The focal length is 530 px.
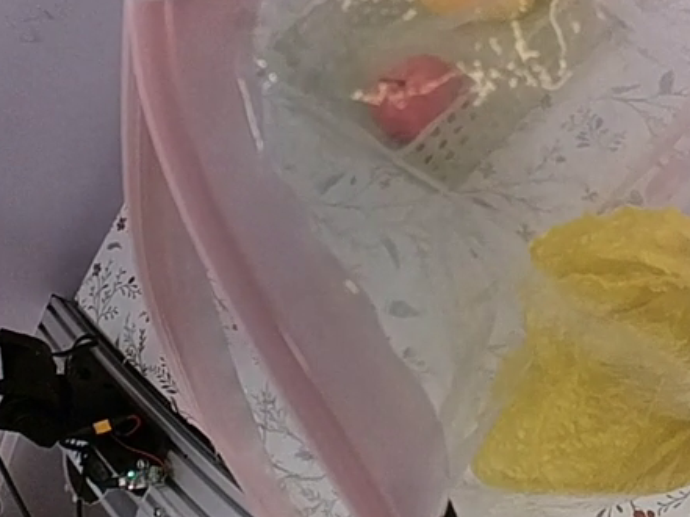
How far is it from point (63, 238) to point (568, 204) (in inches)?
23.50

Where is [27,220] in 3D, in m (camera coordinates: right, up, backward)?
(-0.398, 0.041, -0.587)

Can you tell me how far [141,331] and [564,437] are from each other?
0.44 m

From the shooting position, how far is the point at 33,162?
0.57 m

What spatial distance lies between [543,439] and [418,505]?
16.8 cm

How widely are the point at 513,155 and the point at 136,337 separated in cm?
41.0

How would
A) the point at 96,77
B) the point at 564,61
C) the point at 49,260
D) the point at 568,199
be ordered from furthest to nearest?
the point at 49,260, the point at 96,77, the point at 564,61, the point at 568,199

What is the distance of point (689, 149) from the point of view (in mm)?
310

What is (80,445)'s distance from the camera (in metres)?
0.50

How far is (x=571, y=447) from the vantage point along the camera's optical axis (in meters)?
0.22

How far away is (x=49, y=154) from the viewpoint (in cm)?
57.9

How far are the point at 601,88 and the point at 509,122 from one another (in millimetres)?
77

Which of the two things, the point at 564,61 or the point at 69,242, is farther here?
the point at 69,242

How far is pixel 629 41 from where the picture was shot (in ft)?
1.14

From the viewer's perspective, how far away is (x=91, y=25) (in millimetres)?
558

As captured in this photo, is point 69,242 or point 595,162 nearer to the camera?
point 595,162

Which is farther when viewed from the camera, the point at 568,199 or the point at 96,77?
the point at 96,77

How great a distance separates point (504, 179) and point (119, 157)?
0.51 meters

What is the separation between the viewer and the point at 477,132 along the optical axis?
1.204ft

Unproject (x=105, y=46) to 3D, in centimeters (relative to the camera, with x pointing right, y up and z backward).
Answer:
(-30.3, 25.4, -58.2)

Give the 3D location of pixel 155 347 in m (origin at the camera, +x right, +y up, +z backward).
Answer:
(-0.191, -0.089, -0.512)

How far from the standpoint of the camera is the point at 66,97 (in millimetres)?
571

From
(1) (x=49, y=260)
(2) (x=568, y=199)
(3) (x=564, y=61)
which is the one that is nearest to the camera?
(2) (x=568, y=199)
